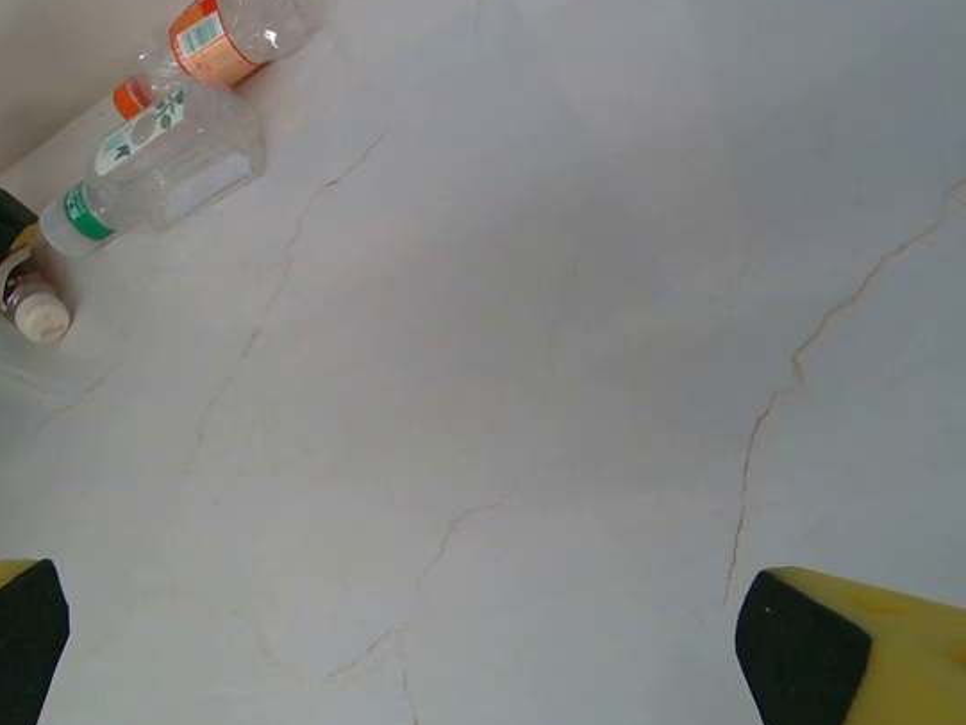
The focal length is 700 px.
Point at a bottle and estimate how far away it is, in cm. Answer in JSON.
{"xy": [190, 150], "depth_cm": 41.6}
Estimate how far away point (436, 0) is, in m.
0.41
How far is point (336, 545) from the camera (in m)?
0.31
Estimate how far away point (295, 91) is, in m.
0.45
